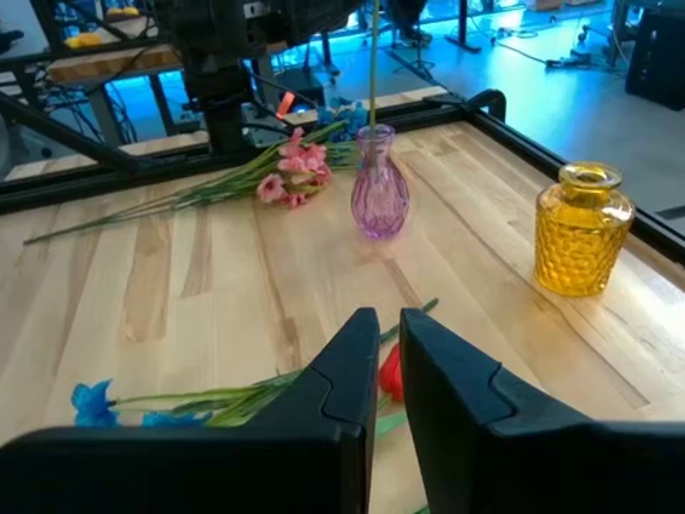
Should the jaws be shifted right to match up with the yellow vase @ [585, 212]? Yes
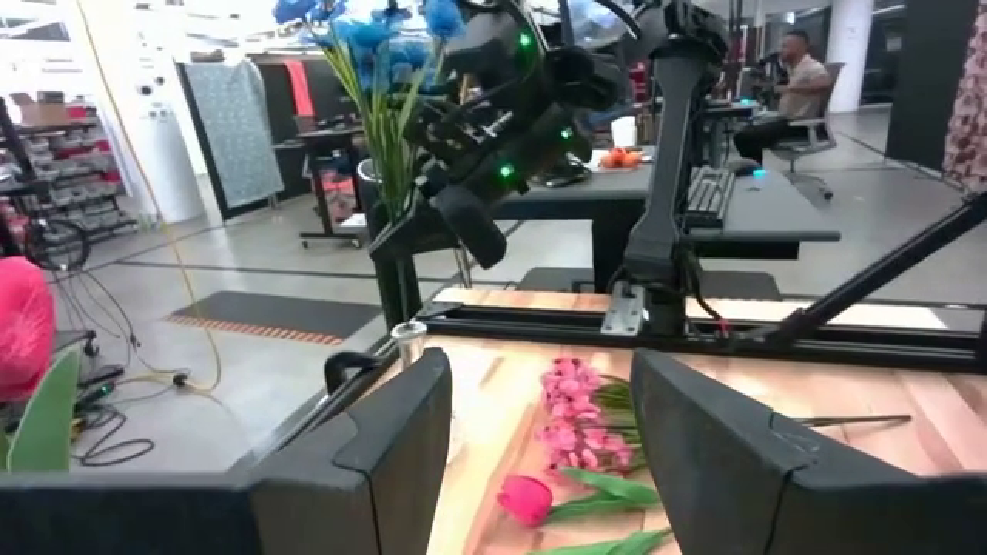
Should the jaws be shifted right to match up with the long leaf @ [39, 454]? No
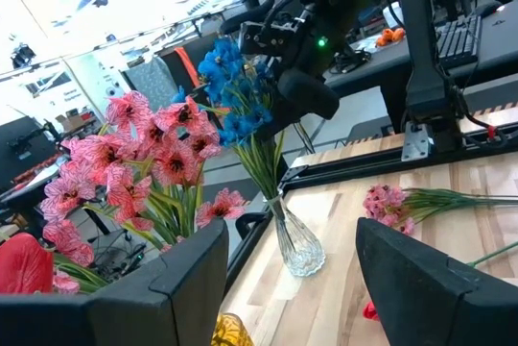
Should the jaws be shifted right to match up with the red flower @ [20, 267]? No
